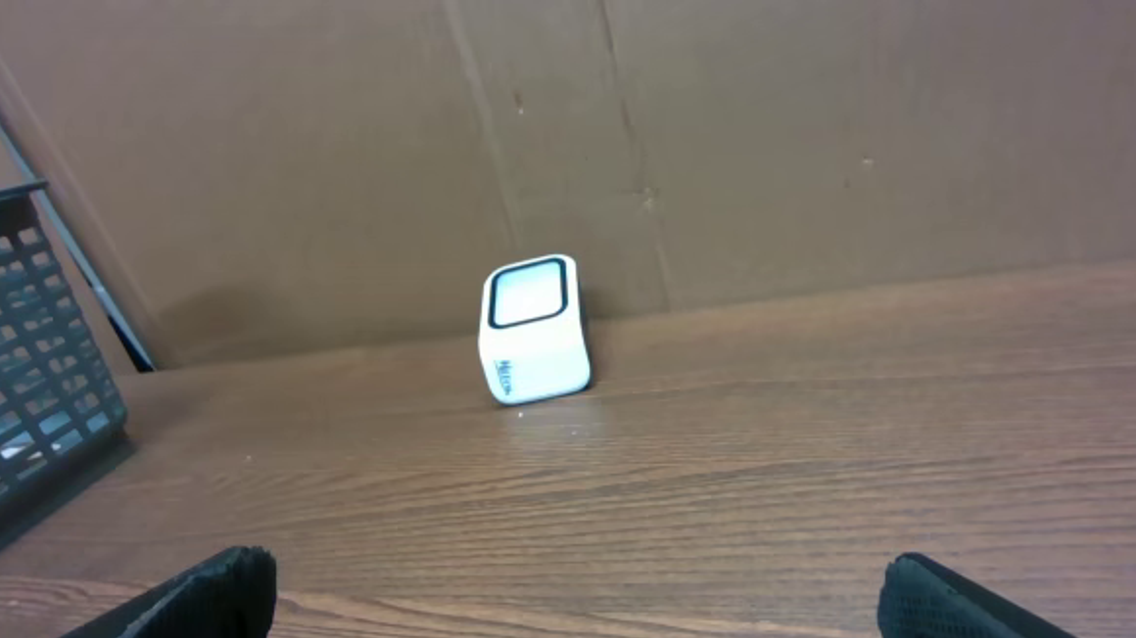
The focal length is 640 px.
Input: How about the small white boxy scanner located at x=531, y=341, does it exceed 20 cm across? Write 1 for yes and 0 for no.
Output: 0
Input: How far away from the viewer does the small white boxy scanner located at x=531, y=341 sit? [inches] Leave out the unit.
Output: 20.9
